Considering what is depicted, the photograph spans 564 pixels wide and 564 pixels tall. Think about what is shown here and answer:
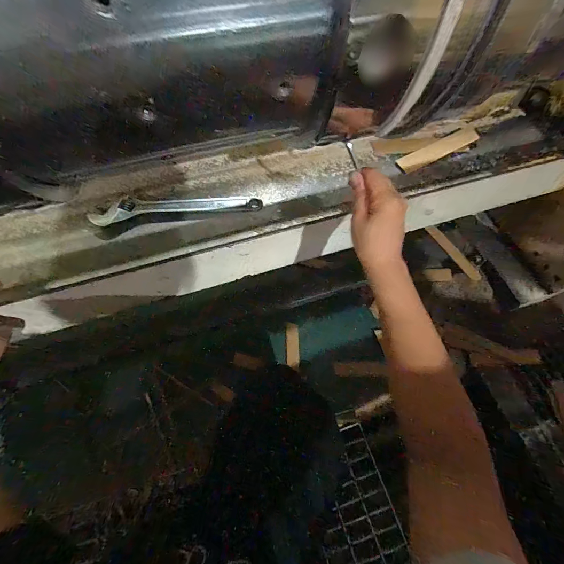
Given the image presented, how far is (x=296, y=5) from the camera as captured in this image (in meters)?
0.193

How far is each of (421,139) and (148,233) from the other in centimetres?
57.1

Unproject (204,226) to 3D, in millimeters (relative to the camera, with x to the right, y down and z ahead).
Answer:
(-136, -97, 533)

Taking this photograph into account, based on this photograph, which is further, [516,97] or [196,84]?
[516,97]

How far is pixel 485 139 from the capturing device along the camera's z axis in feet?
2.127

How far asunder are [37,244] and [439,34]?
0.601m

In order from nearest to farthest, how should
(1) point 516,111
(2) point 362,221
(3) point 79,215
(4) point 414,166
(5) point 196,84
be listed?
(5) point 196,84, (2) point 362,221, (3) point 79,215, (4) point 414,166, (1) point 516,111

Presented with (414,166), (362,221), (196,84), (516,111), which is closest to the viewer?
(196,84)

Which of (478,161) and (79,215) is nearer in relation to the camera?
(79,215)

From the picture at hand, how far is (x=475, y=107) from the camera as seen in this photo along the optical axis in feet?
2.324

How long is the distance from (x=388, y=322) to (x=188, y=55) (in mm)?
313

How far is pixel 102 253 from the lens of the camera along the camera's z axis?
504mm

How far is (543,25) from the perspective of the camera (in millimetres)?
607

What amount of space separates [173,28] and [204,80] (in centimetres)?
4.1

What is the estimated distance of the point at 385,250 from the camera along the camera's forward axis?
0.341 m

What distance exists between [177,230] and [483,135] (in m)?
0.661

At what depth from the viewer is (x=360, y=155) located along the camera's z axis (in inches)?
24.18

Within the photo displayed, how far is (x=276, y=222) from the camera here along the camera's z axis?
54.0 centimetres

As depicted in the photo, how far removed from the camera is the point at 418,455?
12.00 inches

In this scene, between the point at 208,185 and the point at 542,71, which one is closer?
the point at 208,185

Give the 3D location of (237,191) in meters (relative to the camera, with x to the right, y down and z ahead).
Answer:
(-0.083, -0.169, 0.567)

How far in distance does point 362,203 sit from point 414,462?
278mm

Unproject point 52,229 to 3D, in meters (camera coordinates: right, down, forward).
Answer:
(-0.384, -0.088, 0.507)
